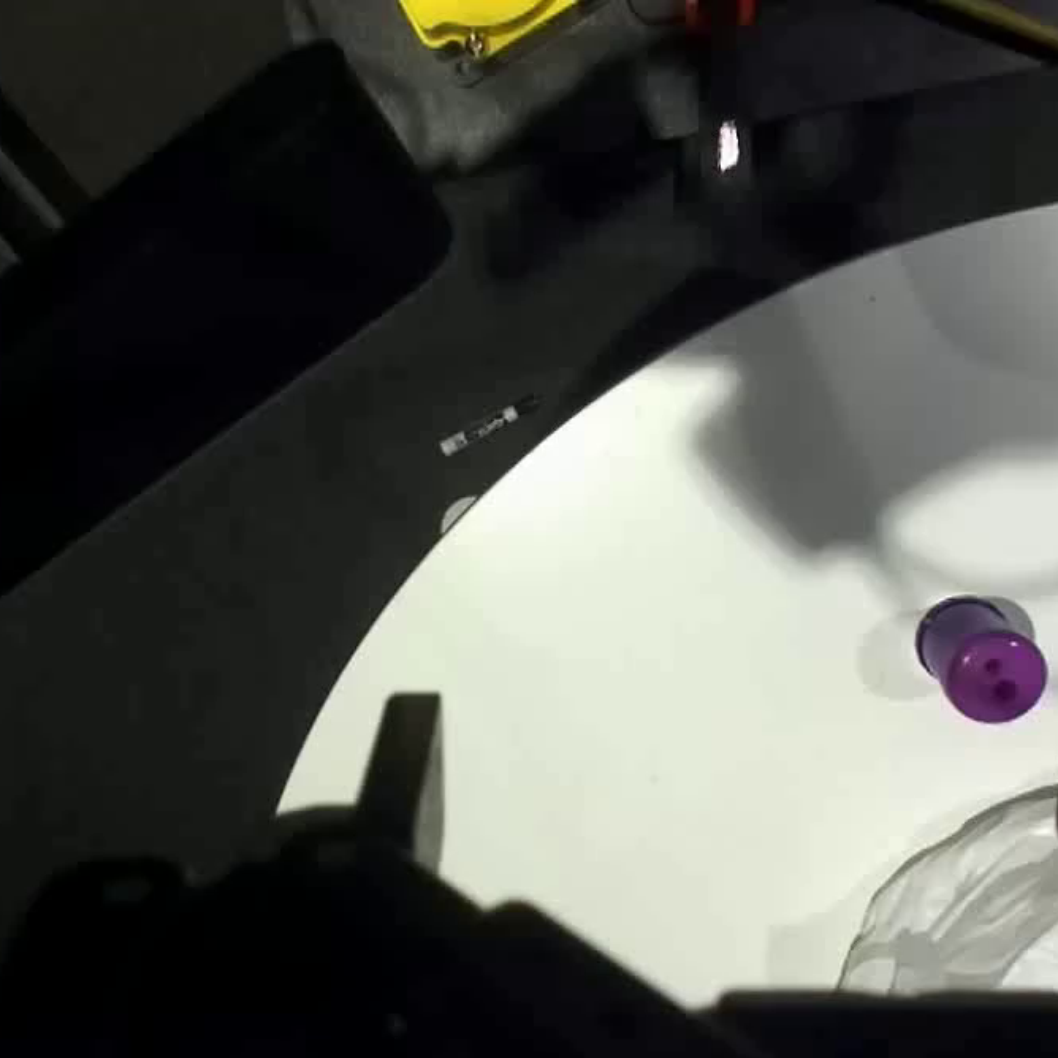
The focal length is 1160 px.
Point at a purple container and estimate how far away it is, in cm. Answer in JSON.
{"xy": [987, 662], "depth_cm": 51.2}
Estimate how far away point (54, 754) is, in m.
1.62
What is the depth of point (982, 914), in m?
0.59
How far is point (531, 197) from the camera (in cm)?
135.3
